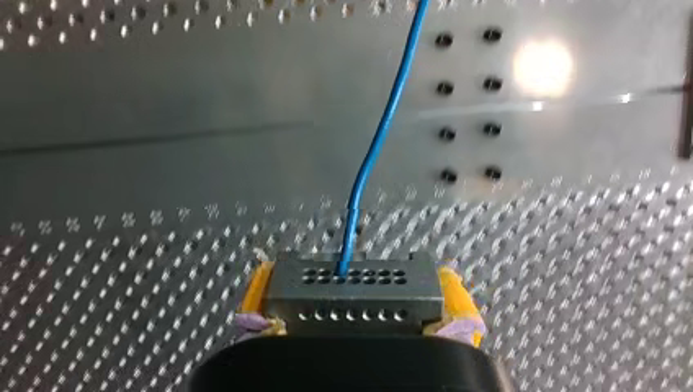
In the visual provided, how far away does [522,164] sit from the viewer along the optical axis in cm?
33.5

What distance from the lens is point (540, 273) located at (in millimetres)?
359

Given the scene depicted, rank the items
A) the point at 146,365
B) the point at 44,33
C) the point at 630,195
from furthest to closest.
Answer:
the point at 146,365 → the point at 630,195 → the point at 44,33

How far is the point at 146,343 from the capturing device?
37.7 centimetres

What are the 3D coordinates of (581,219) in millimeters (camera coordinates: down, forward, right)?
(7, 346, 163)

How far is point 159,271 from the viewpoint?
359 mm

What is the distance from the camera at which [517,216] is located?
0.346 metres

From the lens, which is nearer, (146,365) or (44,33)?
(44,33)

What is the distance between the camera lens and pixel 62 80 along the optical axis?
0.319 meters

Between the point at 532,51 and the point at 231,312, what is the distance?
0.276 metres

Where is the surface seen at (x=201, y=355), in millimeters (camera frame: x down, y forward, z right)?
(112, 379, -113)

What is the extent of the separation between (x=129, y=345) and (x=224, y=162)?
16.4 cm

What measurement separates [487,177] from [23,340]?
36.6cm

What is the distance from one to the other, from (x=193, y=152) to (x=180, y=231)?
0.191ft

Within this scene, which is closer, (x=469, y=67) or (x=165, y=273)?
(x=469, y=67)

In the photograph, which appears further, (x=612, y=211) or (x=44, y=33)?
(x=612, y=211)

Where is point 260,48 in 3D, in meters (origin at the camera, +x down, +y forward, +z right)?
(-0.102, 0.313, -0.056)

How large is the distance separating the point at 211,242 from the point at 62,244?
106 mm

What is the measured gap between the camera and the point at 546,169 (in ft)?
1.102

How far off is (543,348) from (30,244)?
15.20 inches

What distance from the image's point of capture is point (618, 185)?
33.9 centimetres

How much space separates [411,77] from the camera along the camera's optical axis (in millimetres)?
318

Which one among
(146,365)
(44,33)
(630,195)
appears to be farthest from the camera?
(146,365)
